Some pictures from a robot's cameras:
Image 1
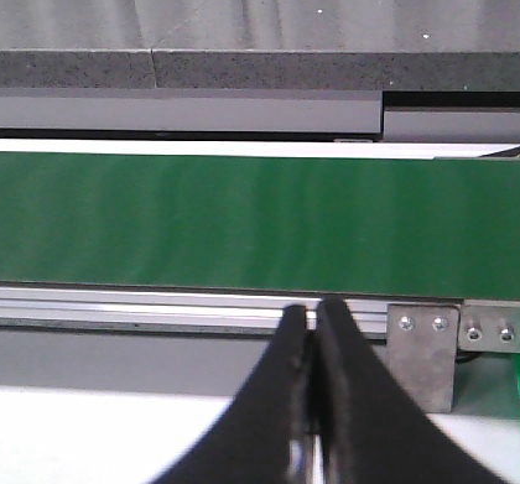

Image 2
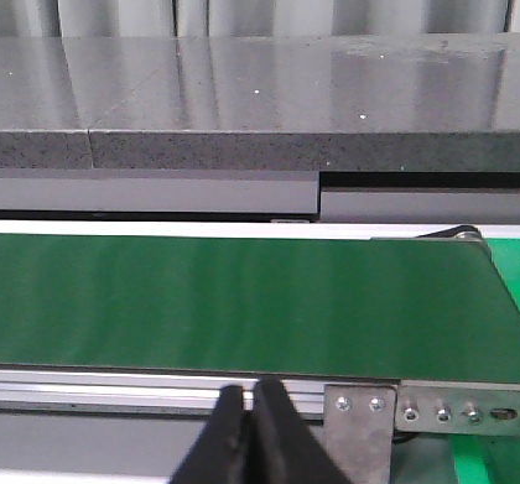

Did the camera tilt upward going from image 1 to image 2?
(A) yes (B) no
A
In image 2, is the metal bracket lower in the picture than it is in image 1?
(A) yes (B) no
A
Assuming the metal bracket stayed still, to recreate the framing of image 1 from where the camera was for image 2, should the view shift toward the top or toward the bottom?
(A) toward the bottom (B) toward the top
A
